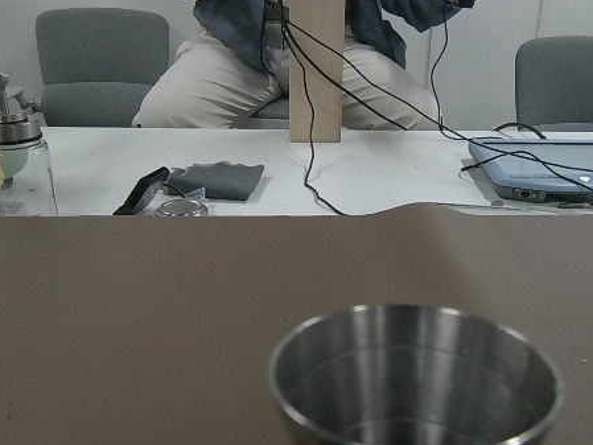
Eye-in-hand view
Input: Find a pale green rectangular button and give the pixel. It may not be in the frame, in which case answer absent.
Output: absent
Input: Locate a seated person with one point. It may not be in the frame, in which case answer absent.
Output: (381, 34)
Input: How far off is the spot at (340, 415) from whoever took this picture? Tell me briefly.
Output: Relative to the camera, the spot at (340, 415) sits at a depth of 0.229 metres.
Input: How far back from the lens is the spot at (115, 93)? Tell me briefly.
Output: The spot at (115, 93) appears at a camera distance of 2.117 metres.
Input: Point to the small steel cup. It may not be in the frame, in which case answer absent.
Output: (416, 402)
